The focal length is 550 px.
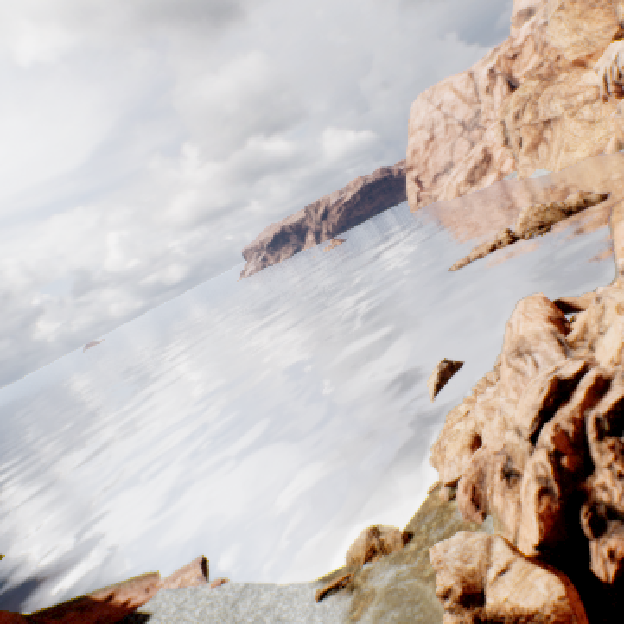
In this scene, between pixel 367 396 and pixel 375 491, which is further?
pixel 367 396

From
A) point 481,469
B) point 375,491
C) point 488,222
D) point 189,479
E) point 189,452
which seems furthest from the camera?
point 488,222

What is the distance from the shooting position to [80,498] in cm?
4877

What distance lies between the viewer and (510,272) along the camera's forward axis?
152 feet

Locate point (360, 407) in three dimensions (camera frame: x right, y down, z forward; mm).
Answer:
(3177, 5905, 35375)

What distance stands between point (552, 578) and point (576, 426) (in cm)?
391

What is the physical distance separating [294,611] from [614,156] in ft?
246

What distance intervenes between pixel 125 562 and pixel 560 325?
26664mm

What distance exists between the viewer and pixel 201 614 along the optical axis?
22.3 m

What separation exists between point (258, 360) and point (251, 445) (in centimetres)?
2604

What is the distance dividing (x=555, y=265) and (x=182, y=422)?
37104 millimetres

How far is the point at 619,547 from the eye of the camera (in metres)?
13.0

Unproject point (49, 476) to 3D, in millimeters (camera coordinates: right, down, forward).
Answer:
(-28224, 17525, 63240)

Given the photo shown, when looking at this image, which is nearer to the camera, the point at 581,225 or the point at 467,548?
the point at 467,548

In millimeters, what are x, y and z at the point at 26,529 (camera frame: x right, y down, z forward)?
(-23127, 17599, 48137)

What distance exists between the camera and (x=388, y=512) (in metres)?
23.2

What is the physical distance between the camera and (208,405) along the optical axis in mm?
56652

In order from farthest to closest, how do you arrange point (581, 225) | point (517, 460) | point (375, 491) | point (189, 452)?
point (581, 225), point (189, 452), point (375, 491), point (517, 460)

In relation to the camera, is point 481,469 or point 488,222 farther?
point 488,222

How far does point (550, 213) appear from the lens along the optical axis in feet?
177

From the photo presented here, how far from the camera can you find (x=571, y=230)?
159 feet

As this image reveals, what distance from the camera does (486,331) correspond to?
36.4 m

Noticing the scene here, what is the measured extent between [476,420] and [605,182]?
5252 centimetres
